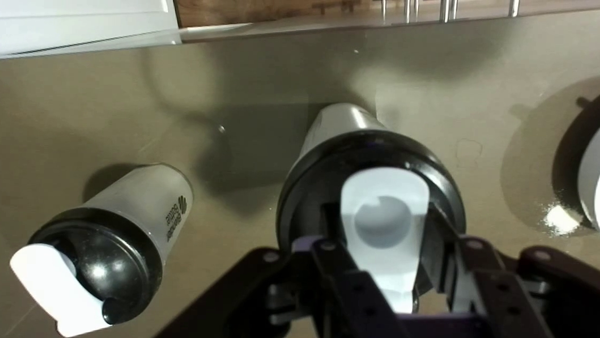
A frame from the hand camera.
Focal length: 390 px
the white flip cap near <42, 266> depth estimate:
0.250 metres.
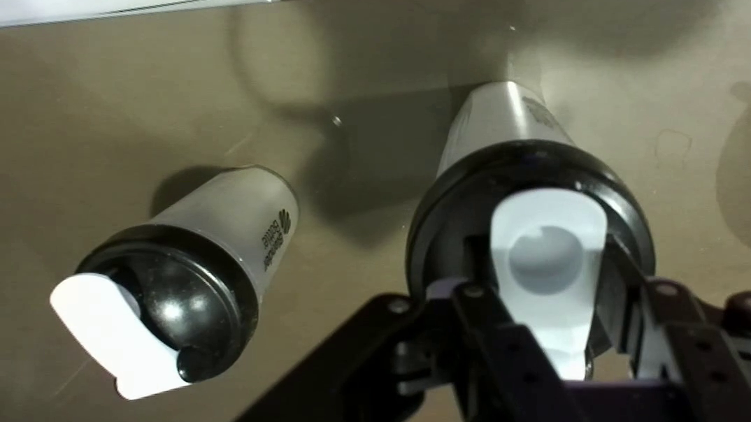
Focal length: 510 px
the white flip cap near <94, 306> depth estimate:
0.241 metres.
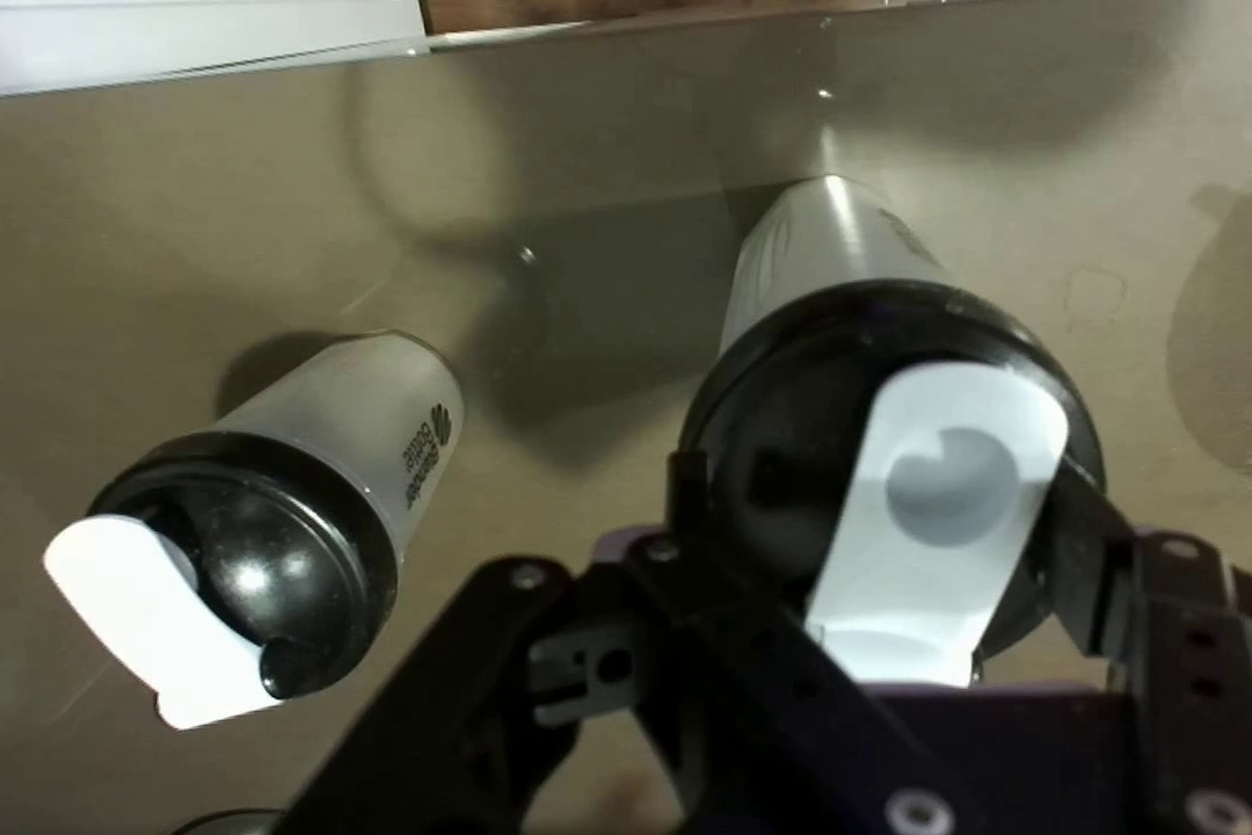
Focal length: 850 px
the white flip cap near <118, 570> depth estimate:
0.234 metres.
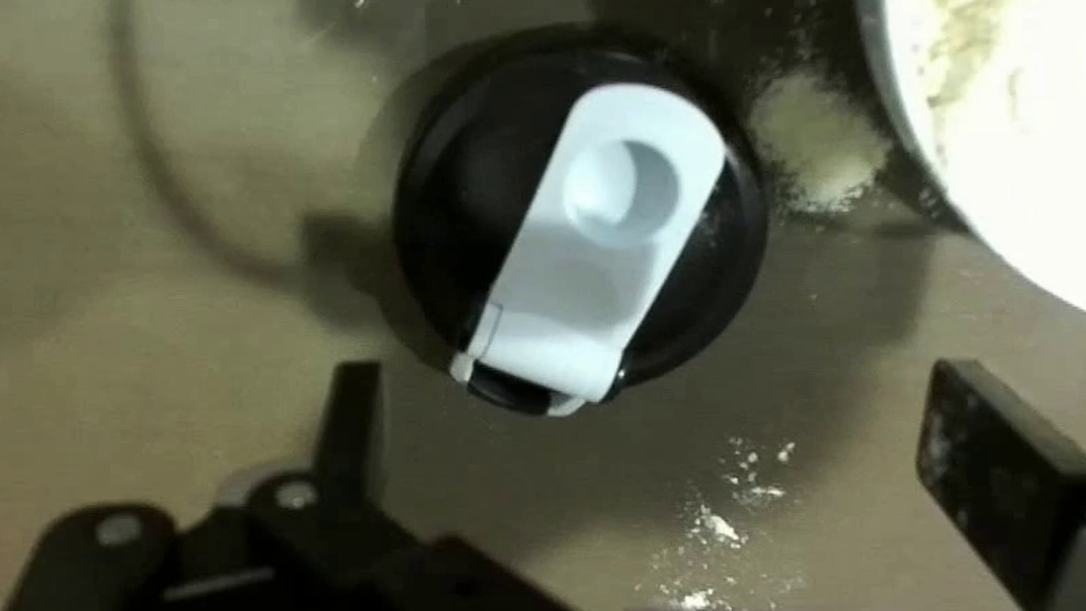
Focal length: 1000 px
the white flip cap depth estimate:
0.230 metres.
